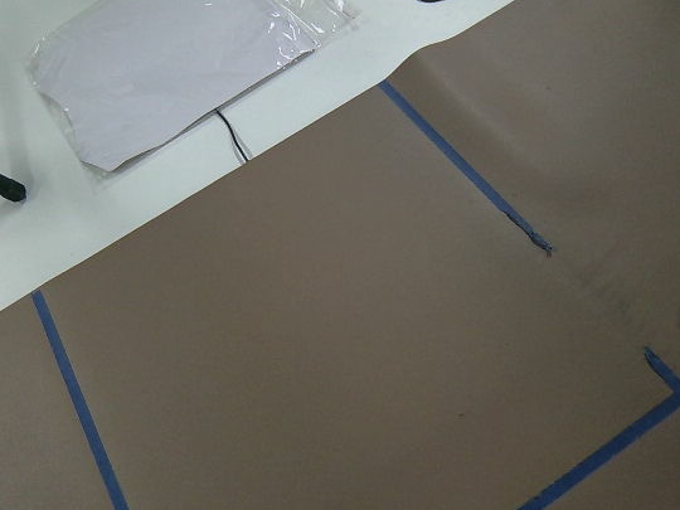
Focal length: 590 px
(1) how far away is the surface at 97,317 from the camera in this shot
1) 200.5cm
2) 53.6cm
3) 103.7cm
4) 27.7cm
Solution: 2
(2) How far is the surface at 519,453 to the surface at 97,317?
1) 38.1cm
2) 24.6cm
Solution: 1
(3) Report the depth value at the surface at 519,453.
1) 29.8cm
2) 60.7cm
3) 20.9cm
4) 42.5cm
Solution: 4
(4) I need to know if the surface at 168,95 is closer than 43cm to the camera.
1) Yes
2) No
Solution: 2
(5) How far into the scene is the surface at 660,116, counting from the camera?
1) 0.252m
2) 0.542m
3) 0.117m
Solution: 2
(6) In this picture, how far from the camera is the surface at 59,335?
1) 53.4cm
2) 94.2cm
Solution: 1
